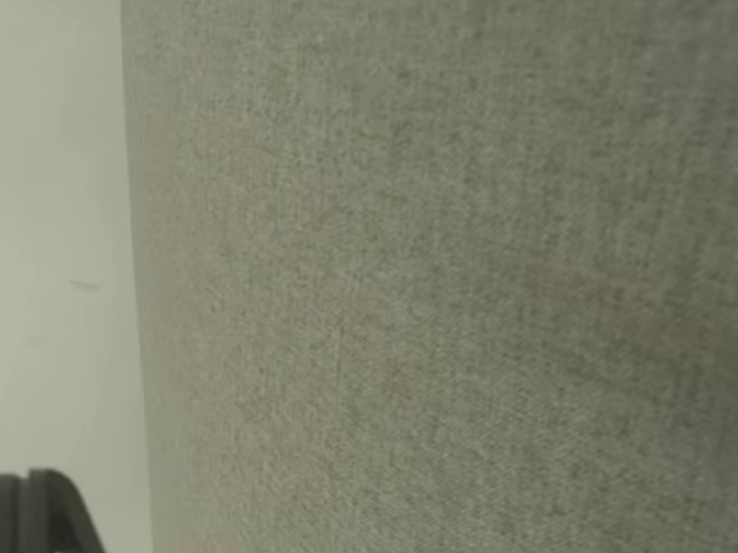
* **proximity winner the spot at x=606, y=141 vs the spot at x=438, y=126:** the spot at x=606, y=141
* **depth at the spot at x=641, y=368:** 139 mm
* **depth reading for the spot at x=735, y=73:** 126 mm
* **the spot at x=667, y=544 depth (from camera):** 137 mm
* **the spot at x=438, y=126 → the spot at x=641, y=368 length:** 57 mm
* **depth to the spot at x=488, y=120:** 162 mm
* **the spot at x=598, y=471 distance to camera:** 146 mm
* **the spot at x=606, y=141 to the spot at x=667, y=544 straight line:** 54 mm
